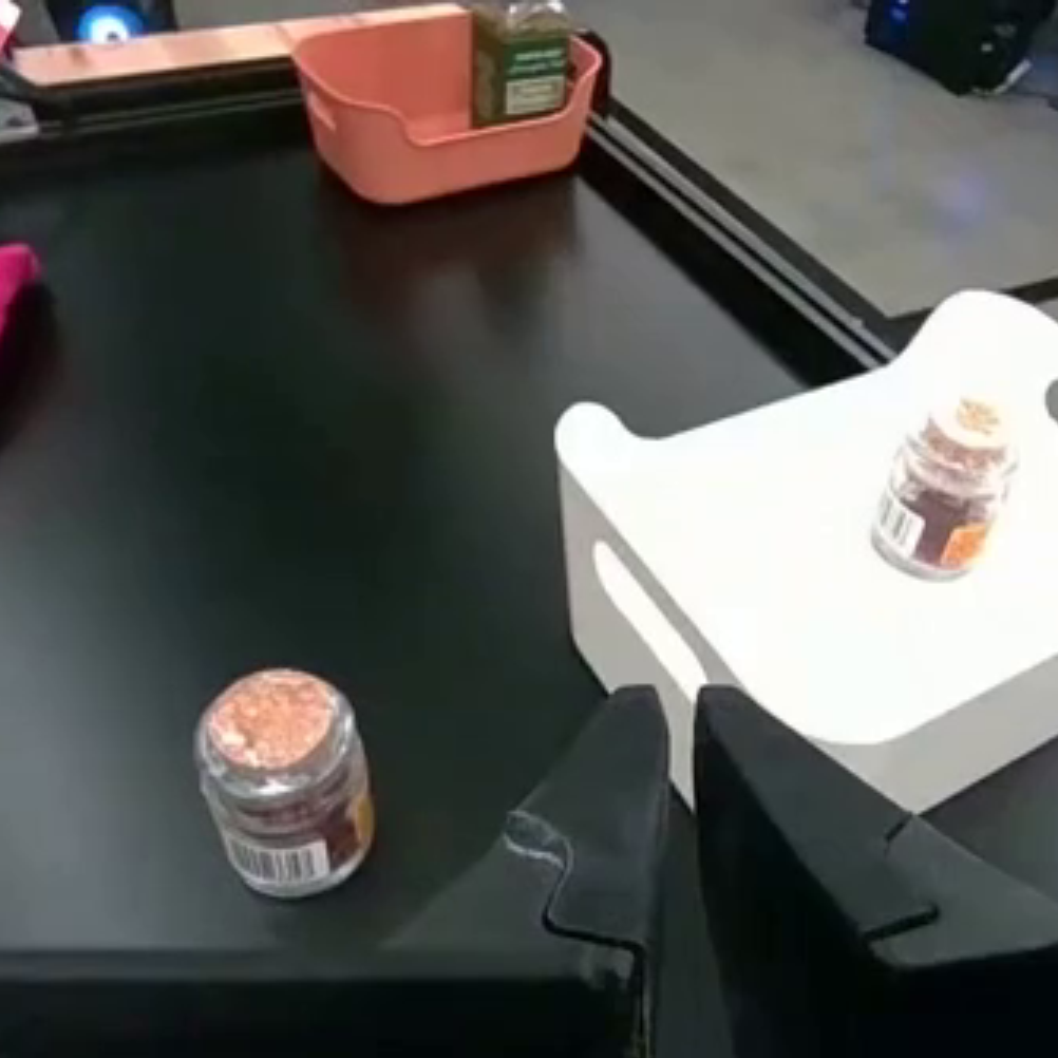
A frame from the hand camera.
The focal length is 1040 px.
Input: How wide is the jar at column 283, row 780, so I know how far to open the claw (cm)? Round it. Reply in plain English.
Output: The real width of the jar at column 283, row 780 is roughly 4 cm.
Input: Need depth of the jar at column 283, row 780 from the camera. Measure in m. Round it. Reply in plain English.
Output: Seen from the camera, the jar at column 283, row 780 lies at a depth of 0.25 m.
